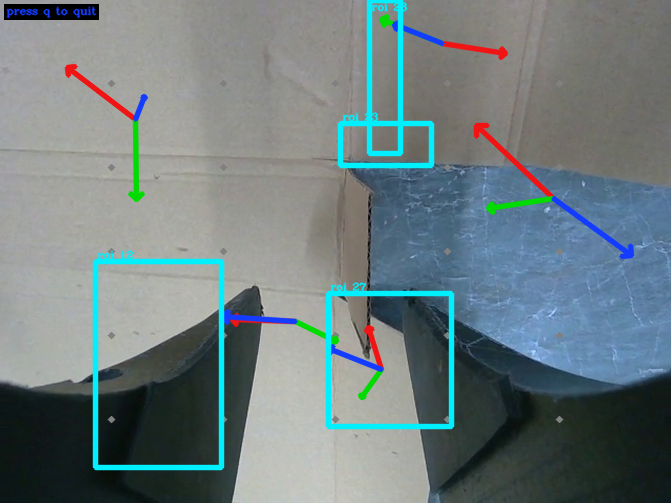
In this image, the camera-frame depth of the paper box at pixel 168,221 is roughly 188 mm.
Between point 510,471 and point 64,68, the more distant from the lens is point 64,68.
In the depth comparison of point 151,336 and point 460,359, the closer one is point 460,359.
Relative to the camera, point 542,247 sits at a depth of 171 mm.
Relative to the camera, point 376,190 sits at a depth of 170 mm.
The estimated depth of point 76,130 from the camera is 175 mm.
